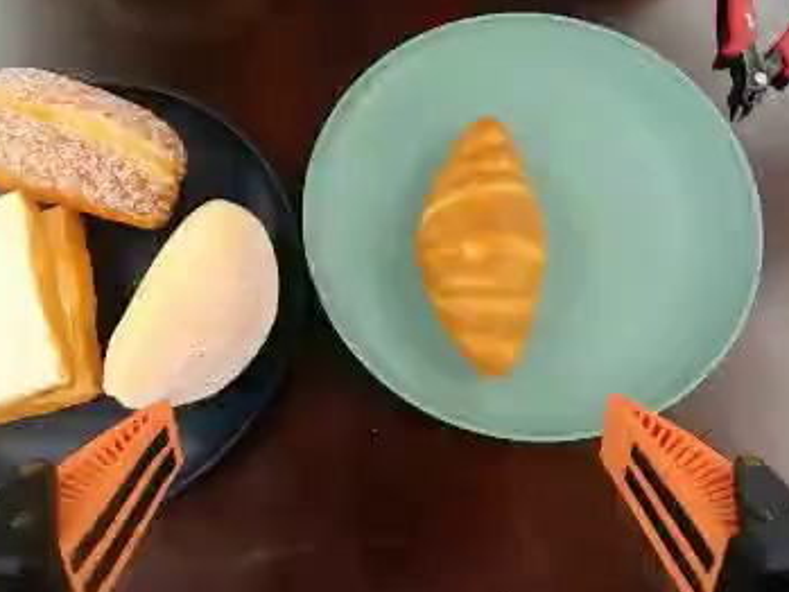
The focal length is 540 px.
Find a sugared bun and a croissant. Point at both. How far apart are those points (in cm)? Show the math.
Sugared bun: pixel (44, 136), depth: about 27.0 cm
Croissant: pixel (482, 229), depth: about 27.2 cm
Difference across the image: about 22.5 cm
Depth difference = 27.2 - 27.0 = 0.2 cm
Straight-line distance = sqrt(difference across the image^2 + depth difference^2) = sqrt(22.5^2 + 0.2^2) = 22.5 cm
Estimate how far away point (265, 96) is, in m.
0.35
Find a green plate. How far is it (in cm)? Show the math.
Location: (643, 181)
Opposite edges: (306, 227), (760, 227)
Size in pixels = 760 - 306 = 454 px
Actual size: about 25.7 cm
Depth = focal length * actual size / size in pixels = 540 * 25.7 / 454 = 30.6 cm
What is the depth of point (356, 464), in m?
0.29
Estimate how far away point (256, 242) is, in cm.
27.7
